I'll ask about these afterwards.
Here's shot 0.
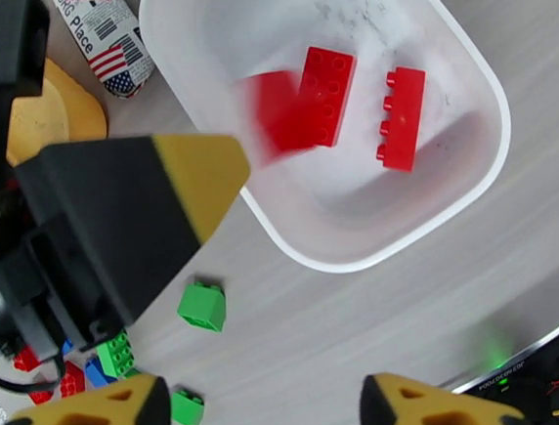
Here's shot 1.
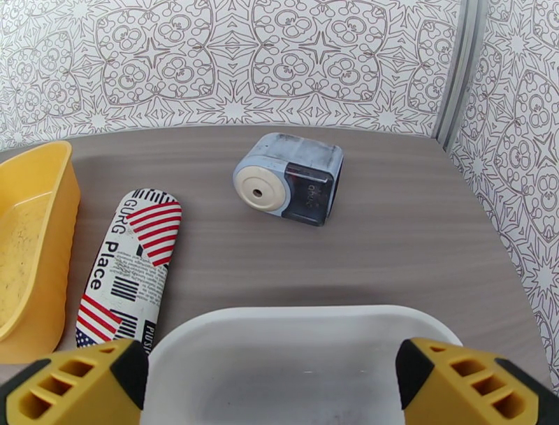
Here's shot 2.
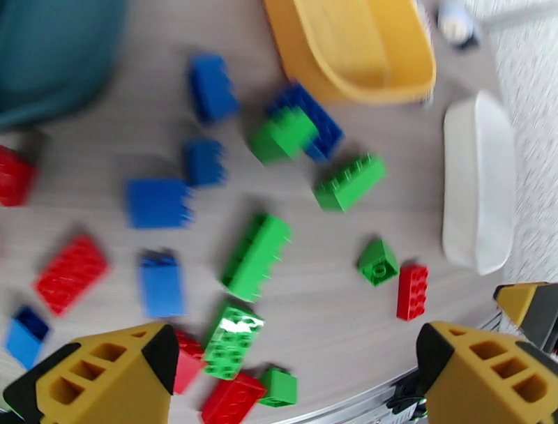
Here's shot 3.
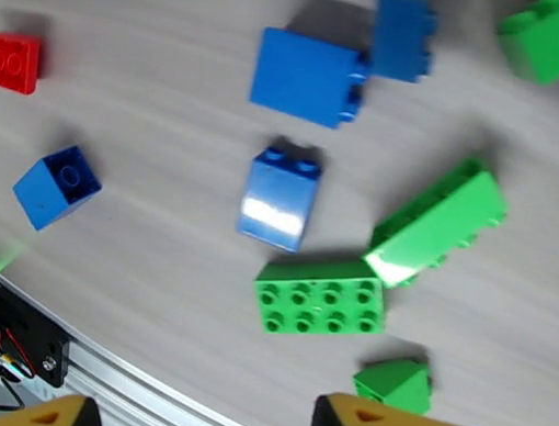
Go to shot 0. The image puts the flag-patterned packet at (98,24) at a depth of 301 mm.
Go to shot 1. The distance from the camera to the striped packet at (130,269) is 185 mm.
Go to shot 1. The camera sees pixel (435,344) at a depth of 80 mm.
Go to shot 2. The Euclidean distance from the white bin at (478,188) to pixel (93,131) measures 391 mm.
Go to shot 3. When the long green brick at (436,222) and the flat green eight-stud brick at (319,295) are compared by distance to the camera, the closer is the long green brick.
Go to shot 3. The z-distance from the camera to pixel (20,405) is 382 mm.
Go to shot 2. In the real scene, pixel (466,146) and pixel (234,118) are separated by 282 mm, point to point.
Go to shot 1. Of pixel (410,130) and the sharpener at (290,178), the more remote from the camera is pixel (410,130).
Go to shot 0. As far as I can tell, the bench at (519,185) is 250 mm from the camera.
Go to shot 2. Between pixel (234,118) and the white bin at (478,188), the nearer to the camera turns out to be pixel (234,118).
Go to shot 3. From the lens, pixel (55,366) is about 328 mm away.
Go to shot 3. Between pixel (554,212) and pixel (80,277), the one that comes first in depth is pixel (554,212).
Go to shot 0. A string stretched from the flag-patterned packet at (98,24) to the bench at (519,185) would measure 356 mm.
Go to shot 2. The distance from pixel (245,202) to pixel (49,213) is 159 mm.
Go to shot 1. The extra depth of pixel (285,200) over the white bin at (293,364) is 89 mm.
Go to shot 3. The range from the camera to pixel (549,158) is 180 mm.
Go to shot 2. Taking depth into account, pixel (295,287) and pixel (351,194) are 95 mm apart.
